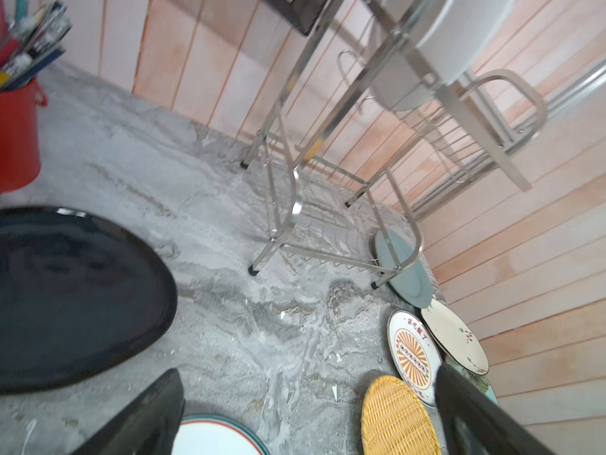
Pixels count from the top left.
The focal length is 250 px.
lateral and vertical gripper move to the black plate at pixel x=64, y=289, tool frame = 0.240 m left / 0.072 m down
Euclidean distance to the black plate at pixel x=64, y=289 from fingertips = 0.290 m
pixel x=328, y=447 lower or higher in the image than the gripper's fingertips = lower
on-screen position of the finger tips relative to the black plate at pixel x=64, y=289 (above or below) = below
